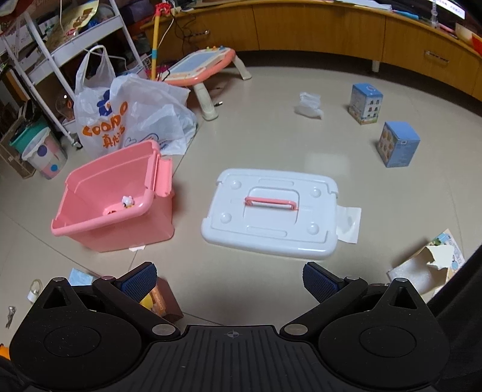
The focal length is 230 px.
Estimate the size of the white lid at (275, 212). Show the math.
True size ≈ 28.5 cm
Edge pixels: (210, 204), (339, 220)
Apparent size = sqrt((339 - 210)^2 + (220 - 204)^2) = 130 px
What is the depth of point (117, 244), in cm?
48.2
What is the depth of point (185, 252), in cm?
47.8
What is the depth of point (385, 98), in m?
0.637
